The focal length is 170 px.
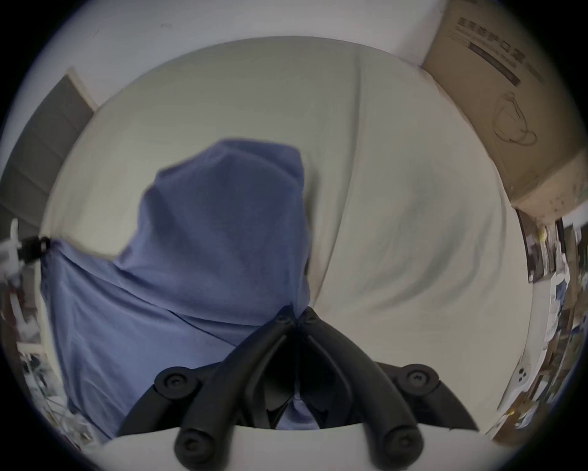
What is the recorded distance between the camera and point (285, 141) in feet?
0.490

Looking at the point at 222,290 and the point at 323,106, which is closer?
the point at 222,290

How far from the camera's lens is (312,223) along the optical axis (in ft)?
0.422

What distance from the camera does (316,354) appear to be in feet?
0.222

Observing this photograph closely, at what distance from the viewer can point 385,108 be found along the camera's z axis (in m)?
0.174

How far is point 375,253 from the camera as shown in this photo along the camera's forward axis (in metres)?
0.124

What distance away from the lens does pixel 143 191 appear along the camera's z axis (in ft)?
0.448

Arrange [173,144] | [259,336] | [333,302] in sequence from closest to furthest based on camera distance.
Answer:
1. [259,336]
2. [333,302]
3. [173,144]

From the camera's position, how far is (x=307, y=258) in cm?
12.4

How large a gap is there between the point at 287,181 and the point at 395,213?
95mm

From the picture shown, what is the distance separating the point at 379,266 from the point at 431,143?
7.51 inches

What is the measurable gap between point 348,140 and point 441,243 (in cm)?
13.5

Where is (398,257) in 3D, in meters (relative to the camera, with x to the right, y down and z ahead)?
(0.084, 0.017, 0.123)

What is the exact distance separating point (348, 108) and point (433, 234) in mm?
170

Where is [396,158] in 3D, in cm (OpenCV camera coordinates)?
(10.6, -8.0, 14.9)

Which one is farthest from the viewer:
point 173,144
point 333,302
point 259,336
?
point 173,144

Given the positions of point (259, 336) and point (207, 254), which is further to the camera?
point (207, 254)

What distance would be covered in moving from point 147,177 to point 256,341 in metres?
0.199

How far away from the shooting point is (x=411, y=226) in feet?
0.426

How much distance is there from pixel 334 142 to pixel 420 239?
120 millimetres

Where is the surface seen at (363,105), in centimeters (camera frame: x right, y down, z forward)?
(8.9, -16.8, 17.2)

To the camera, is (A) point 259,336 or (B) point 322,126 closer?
(A) point 259,336

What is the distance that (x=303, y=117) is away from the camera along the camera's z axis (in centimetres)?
15.9
